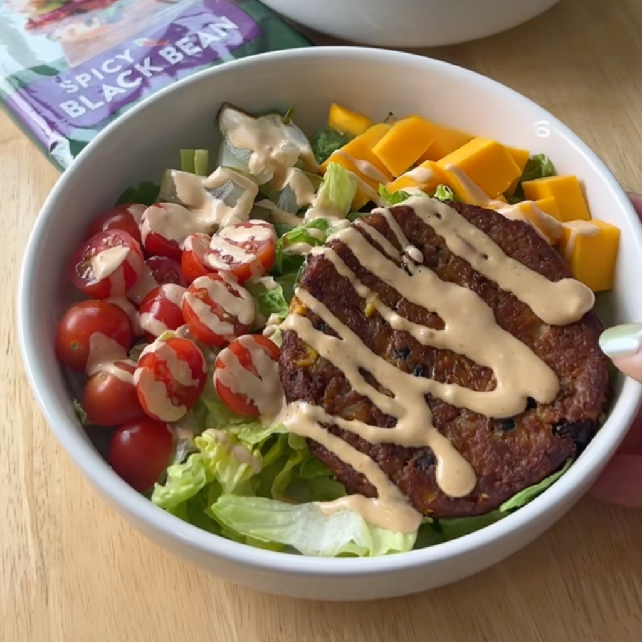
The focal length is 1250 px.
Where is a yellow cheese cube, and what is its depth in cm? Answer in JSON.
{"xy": [484, 165], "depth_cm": 40.1}
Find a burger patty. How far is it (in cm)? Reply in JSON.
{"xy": [464, 429], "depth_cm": 34.3}
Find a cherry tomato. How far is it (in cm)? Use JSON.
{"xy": [170, 378], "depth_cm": 35.8}
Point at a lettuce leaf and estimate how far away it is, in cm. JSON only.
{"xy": [308, 528], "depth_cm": 34.0}
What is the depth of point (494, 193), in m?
0.405
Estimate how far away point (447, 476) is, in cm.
33.6
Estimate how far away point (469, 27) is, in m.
0.455
